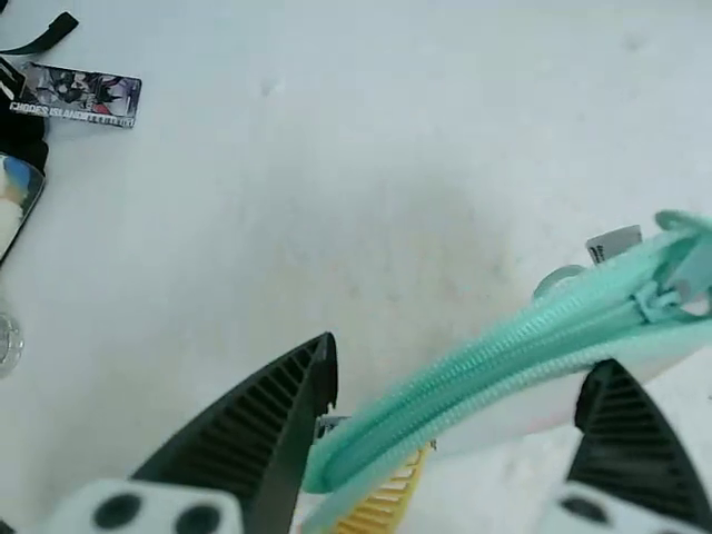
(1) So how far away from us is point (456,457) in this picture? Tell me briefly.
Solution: Point (456,457) sits about 308 mm away.
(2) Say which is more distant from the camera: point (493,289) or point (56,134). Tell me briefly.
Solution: Point (56,134) lies farther out.
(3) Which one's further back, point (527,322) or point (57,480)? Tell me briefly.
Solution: The farther one is point (57,480).
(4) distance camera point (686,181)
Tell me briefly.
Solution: 316 mm, roughly.
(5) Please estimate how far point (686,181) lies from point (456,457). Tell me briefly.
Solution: 225 mm or so.
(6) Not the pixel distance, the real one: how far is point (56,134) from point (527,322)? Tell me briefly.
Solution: Best guess: 507 mm.
